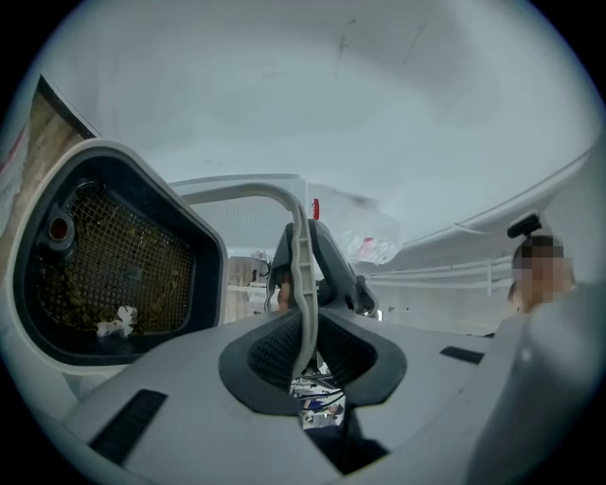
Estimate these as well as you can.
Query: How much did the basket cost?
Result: Can't tell from the photo.
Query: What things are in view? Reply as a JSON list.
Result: ["basket with a mesh bottom", "curved pale bar", "clear plastic bag", "person with a pixelated face", "white surface", "black gripper parts"]
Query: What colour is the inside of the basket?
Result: Black or very dark.
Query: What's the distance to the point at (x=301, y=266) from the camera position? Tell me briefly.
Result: Around 11.0 centimetres.
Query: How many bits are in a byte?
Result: Eight.
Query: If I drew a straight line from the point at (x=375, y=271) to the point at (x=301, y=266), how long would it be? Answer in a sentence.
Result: It comes to 375.7 centimetres.
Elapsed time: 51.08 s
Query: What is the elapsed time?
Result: The elapsed time is 51.08 s.
